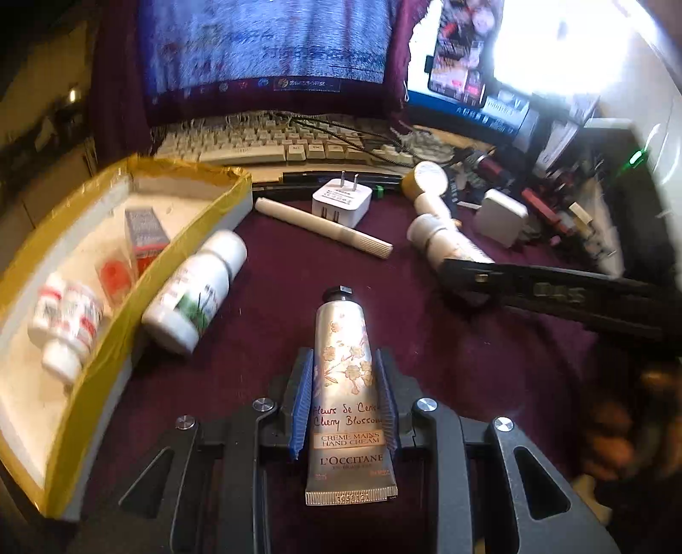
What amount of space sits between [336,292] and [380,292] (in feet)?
0.151

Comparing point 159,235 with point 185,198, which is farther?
point 185,198

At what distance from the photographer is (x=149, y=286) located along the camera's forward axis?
11.3 cm

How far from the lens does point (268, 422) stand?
7.2 centimetres

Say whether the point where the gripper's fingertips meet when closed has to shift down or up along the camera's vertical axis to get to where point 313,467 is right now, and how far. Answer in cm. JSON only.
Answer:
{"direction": "down", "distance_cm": 3.0}

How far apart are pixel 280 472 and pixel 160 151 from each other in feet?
1.221

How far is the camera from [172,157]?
24.5 centimetres

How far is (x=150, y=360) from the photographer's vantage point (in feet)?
0.389

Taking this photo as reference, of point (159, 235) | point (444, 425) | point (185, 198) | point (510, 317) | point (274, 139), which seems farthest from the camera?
point (274, 139)

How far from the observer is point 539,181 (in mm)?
292

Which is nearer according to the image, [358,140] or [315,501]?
[315,501]

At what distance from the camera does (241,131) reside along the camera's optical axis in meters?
0.287

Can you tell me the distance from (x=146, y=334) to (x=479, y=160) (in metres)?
0.472

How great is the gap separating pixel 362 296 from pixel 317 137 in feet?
0.791

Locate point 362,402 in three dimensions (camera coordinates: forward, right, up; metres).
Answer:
(0.097, 0.008, -0.045)

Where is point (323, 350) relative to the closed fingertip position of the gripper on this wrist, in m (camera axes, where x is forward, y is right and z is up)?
(-0.015, -0.008, 0.007)

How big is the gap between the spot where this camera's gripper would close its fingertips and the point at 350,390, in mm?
31

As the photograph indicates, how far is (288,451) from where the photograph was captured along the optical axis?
64 millimetres

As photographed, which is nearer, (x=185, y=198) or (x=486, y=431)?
(x=486, y=431)

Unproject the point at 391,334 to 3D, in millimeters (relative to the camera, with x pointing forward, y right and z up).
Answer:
(154, 29, -28)

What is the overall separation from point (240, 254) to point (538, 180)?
1.377ft

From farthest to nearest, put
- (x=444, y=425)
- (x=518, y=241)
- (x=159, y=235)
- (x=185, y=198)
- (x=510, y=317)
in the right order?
(x=518, y=241)
(x=185, y=198)
(x=510, y=317)
(x=159, y=235)
(x=444, y=425)

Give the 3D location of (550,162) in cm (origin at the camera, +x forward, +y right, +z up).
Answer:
(28.7, 34.0, 20.5)

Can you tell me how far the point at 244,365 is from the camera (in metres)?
0.129

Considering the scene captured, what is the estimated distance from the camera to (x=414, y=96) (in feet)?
1.067

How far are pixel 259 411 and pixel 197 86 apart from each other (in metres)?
0.386

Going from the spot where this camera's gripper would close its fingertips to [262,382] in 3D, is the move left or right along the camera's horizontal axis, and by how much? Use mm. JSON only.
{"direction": "left", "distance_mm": 41}
